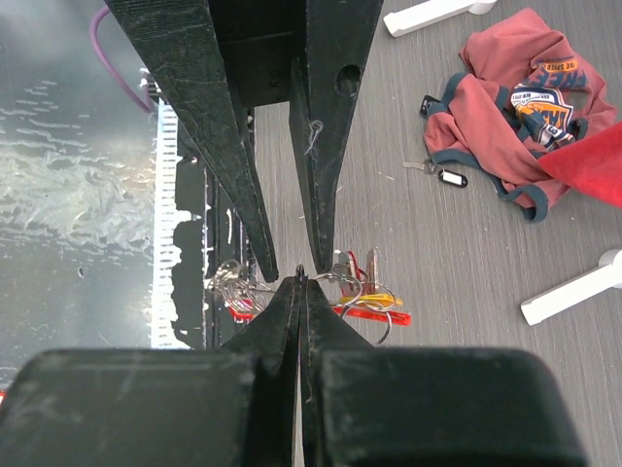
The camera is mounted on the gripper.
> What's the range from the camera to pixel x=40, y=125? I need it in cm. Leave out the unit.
52.8
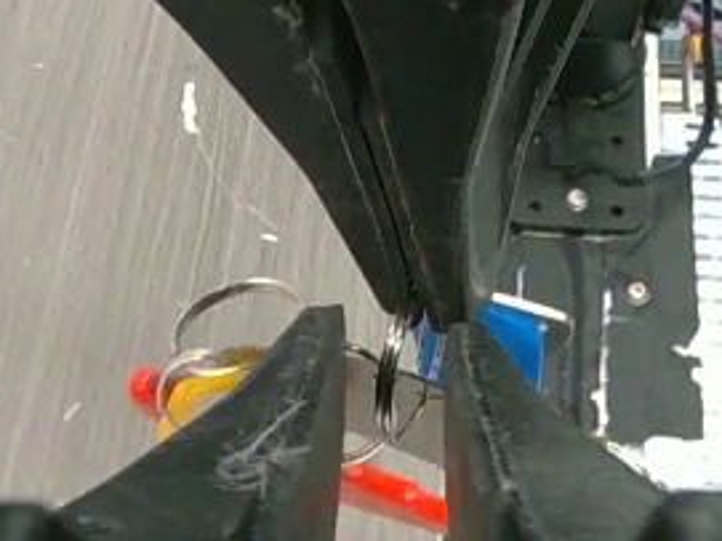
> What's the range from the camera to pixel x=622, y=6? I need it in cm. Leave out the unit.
42.6
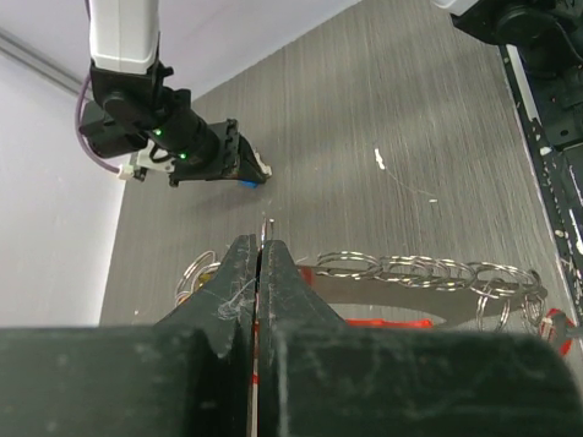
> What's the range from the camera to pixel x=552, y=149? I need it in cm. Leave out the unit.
44.4
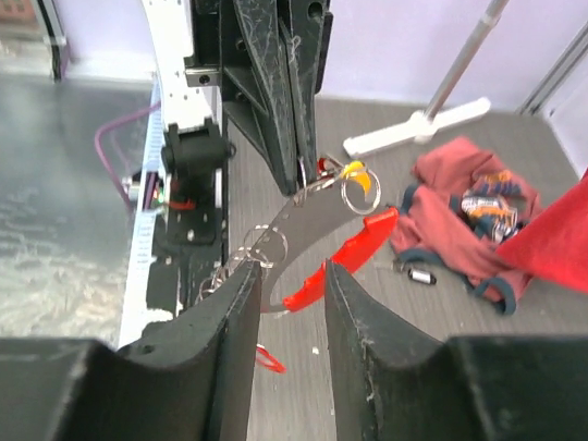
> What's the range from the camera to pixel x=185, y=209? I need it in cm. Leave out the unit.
65.5
